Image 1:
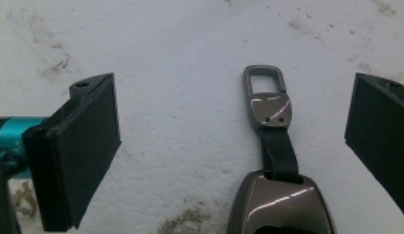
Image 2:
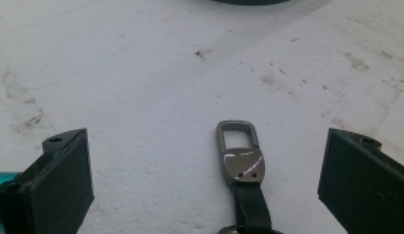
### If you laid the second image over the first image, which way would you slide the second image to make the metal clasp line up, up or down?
up

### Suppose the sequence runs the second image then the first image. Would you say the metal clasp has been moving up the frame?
yes

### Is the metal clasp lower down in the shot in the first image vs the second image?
no

